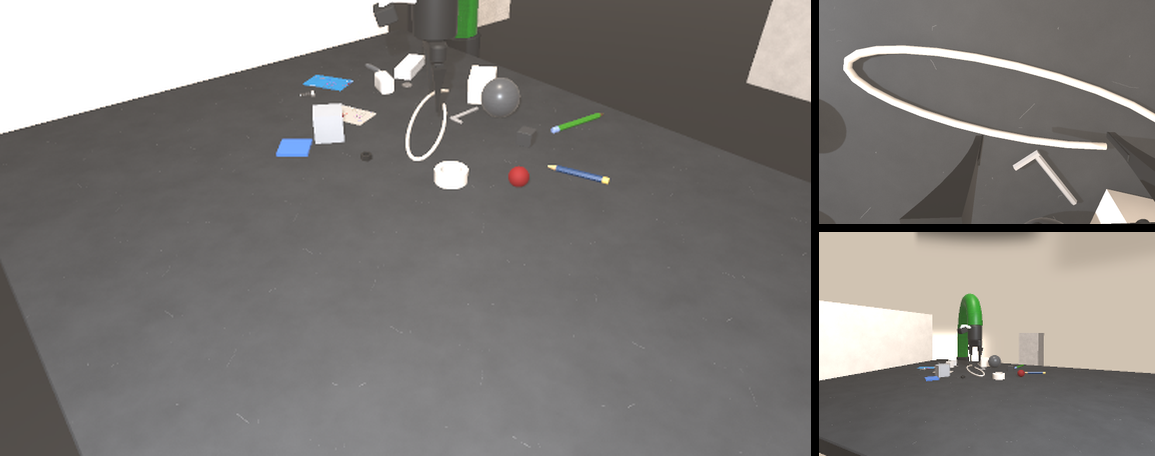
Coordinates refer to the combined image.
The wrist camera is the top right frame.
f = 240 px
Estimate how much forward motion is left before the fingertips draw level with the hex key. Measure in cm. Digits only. 2.9
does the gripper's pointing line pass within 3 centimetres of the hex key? Nope.
